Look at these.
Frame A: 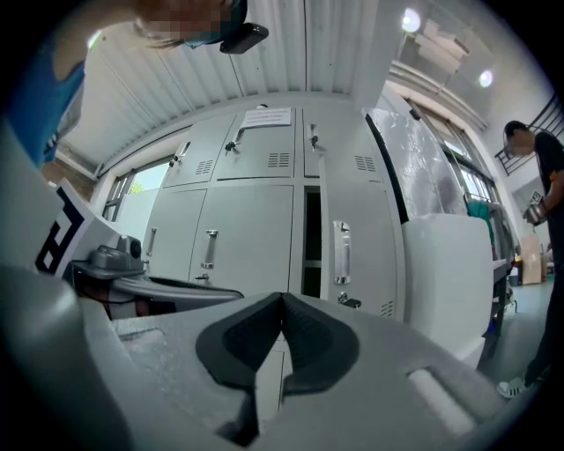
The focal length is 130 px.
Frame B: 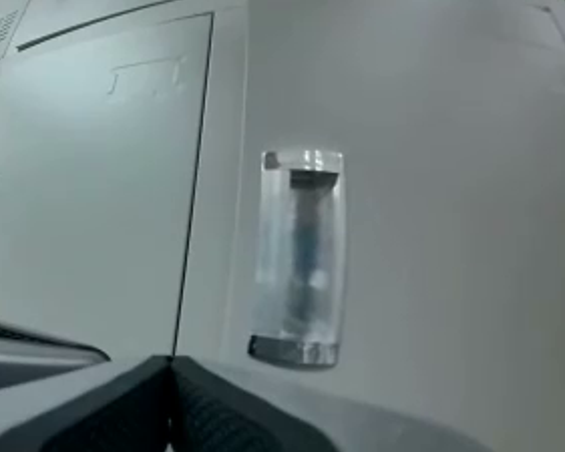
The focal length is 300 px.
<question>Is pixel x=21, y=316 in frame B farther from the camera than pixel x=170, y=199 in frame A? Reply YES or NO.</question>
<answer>NO</answer>
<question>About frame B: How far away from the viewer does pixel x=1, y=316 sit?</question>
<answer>17.0 cm</answer>
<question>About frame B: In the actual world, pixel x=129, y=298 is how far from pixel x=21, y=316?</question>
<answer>10.2 cm</answer>
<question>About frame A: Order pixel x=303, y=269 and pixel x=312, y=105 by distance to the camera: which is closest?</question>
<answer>pixel x=303, y=269</answer>
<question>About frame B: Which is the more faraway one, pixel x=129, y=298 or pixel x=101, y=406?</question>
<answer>pixel x=129, y=298</answer>
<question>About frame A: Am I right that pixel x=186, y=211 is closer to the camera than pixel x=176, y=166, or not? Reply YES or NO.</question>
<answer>YES</answer>
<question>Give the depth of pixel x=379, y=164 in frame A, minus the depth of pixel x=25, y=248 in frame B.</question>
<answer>20.0 cm</answer>
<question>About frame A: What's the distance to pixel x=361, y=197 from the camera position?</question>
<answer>28.2 cm</answer>
